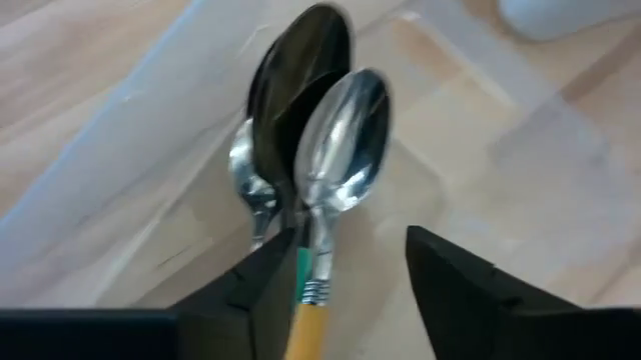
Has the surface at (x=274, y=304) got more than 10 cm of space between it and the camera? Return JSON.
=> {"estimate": false}
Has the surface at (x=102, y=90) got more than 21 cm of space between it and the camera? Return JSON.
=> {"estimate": false}
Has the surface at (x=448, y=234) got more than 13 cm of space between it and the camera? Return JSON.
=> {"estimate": true}
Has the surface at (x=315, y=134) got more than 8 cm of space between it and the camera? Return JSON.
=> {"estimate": true}
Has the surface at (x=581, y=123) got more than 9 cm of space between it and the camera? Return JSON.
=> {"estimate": true}
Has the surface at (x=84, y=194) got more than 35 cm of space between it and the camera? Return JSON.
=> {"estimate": false}
